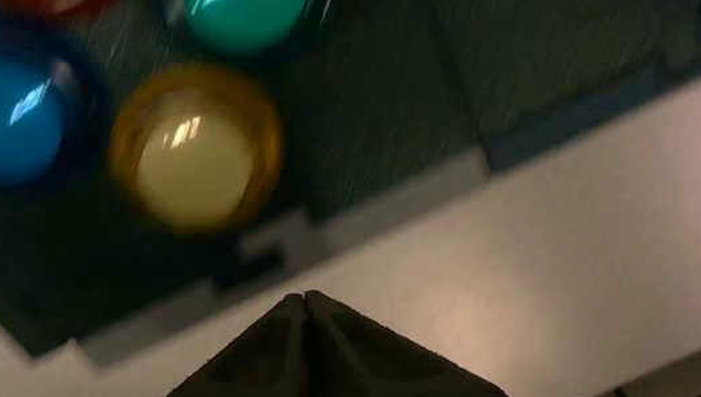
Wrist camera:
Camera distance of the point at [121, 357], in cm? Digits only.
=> 23.6
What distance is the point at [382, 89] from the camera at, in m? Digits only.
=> 0.204
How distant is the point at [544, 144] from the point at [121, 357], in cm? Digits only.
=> 19.2
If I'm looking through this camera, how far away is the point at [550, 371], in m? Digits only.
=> 0.286
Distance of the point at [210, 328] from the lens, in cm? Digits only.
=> 23.8
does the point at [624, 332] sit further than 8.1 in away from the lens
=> yep
